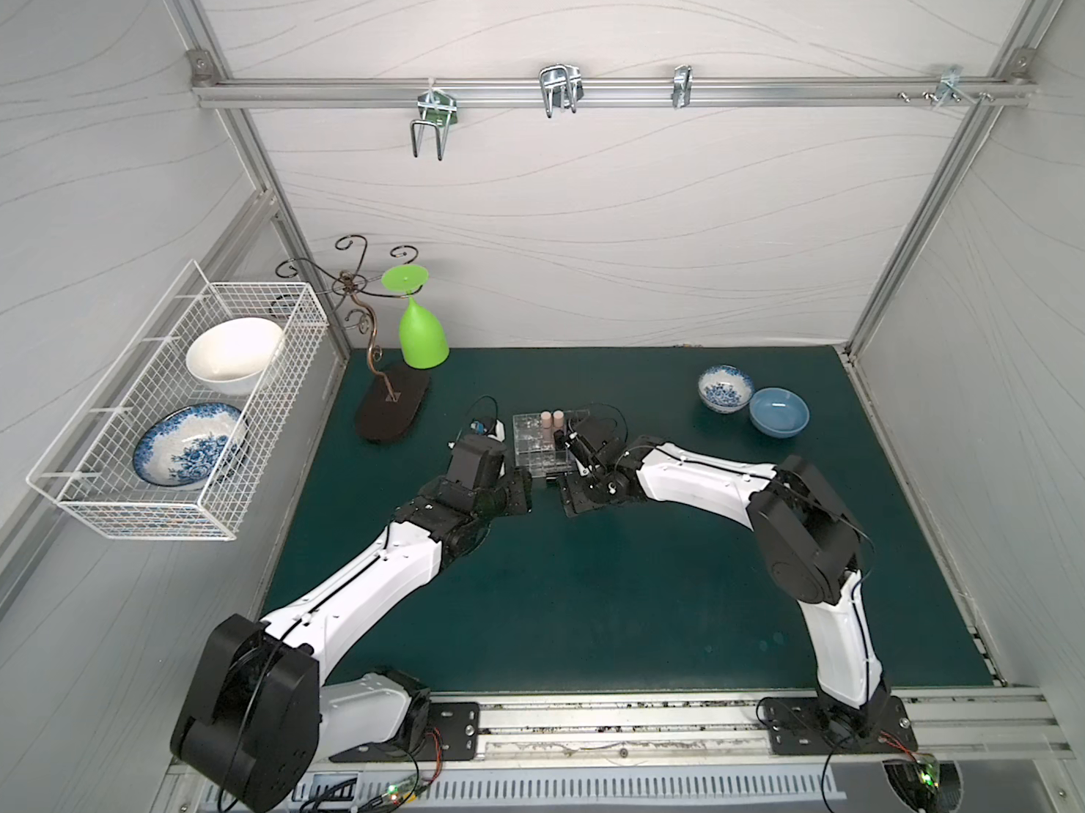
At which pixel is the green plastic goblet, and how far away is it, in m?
(424, 345), 0.938 m
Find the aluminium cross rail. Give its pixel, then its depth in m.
(934, 86), 0.801 m
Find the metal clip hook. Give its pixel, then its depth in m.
(682, 88), 0.802 m
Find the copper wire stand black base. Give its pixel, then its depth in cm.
(391, 404), 111.4 cm
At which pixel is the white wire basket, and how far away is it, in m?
(168, 441), 0.643 m
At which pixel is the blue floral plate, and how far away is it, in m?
(179, 447), 0.653 m
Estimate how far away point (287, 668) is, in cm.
41.0
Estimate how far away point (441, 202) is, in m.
0.988
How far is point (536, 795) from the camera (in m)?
0.704
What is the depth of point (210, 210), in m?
0.821
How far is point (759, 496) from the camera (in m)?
0.549
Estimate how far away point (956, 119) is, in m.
0.899
